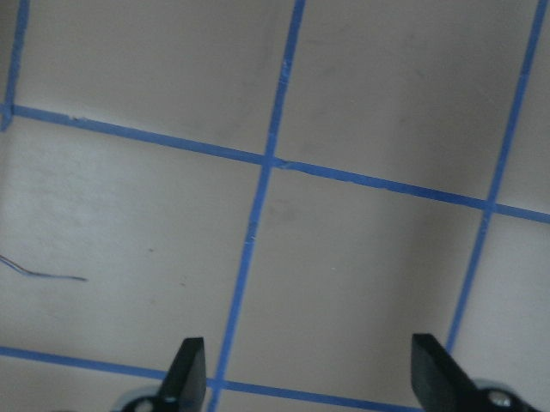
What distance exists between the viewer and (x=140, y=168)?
0.39m

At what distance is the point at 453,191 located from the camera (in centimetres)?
41.5

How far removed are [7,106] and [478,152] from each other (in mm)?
461

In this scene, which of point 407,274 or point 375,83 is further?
point 407,274

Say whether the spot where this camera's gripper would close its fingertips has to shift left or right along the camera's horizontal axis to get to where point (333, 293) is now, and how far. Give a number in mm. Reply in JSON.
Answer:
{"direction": "right", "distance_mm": 48}

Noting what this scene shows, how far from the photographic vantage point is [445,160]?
0.41m

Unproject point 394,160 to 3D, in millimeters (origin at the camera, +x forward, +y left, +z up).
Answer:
(406, -119, 47)

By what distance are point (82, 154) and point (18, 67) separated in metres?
0.10

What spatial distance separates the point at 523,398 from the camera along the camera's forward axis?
1.498ft

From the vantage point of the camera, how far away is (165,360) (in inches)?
16.27

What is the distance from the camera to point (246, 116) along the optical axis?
388mm

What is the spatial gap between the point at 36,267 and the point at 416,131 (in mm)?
400

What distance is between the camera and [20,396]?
406 millimetres

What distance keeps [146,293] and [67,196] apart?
121mm

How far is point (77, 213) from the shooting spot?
38.6 cm

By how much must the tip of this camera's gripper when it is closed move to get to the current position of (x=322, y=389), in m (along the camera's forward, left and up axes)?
(0.273, -0.038, -0.141)

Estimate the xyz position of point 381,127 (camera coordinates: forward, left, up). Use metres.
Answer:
(0.400, -0.104, 0.079)

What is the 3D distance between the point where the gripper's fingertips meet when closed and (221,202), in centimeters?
25.3

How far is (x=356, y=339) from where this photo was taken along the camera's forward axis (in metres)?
0.43

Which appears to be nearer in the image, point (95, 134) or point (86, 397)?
point (95, 134)

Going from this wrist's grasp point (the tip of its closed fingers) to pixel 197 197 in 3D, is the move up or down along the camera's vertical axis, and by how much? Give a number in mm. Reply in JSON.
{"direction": "up", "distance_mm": 66}

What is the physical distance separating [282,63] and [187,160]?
0.428ft

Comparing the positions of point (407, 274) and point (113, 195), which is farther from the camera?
point (407, 274)

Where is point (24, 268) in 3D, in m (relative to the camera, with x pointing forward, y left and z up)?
(0.389, 0.246, -0.061)

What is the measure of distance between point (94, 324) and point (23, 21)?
294 millimetres
